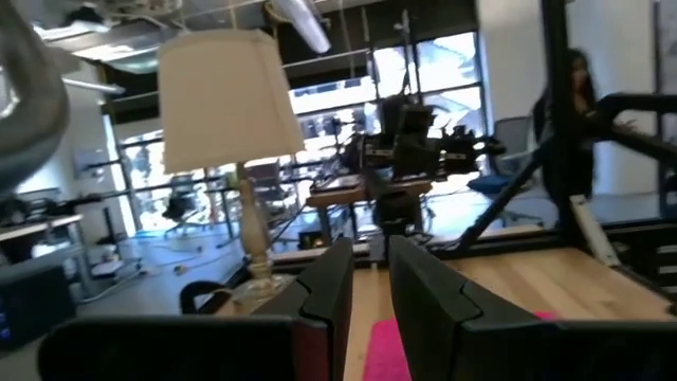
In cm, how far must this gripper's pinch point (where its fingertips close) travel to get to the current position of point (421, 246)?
70.9

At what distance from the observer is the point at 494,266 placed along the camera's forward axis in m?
0.68

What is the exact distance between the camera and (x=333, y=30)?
4425 mm

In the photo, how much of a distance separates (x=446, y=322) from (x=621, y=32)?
4451 mm

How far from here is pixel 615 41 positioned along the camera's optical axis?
10.867 ft

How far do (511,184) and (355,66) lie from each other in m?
4.04

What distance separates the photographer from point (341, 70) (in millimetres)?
4466

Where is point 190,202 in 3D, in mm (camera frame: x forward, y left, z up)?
(4558, 2001, -106)

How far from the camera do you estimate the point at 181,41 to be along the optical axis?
0.52 meters

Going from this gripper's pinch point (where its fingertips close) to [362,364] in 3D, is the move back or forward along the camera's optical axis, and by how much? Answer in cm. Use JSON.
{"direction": "forward", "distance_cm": 32.8}

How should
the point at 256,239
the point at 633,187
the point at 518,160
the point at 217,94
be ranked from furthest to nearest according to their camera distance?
the point at 633,187
the point at 518,160
the point at 256,239
the point at 217,94

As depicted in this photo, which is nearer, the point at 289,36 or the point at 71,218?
the point at 71,218

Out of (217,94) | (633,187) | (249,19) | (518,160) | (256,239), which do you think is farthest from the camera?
(249,19)

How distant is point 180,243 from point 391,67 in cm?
359.6

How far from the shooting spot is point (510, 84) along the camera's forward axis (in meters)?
3.93

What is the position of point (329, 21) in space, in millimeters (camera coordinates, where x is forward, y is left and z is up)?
(4381, 147, 2221)

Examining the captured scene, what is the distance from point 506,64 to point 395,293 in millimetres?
4533

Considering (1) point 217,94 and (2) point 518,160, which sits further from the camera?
(2) point 518,160

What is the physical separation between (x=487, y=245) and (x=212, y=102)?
619 mm

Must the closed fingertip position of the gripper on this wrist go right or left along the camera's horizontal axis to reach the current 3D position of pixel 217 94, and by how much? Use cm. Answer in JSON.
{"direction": "left", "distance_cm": 20.4}

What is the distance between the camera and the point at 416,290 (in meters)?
0.08

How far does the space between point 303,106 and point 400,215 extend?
158.53 inches

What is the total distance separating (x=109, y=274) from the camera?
364.2 centimetres

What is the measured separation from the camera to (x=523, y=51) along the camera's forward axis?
3.87 meters

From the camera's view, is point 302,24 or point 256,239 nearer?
point 256,239

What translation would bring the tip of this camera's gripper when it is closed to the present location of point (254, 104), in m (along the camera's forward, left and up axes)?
(0.438, 0.148, 0.164)

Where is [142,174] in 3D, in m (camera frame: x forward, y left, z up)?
(4.522, 2.639, 0.274)
